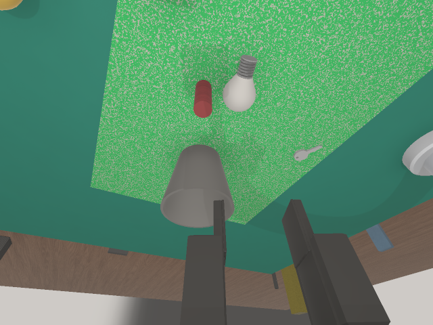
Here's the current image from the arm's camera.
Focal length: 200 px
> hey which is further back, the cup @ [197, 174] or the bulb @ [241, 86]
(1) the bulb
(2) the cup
2
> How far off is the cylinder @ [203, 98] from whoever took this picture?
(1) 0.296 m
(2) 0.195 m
2
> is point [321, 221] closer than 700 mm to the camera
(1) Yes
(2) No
1
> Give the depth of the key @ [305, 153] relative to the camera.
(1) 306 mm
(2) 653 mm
1
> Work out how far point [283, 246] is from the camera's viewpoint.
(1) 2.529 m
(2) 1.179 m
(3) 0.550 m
3
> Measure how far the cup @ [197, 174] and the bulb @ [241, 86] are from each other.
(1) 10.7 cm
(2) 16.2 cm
1
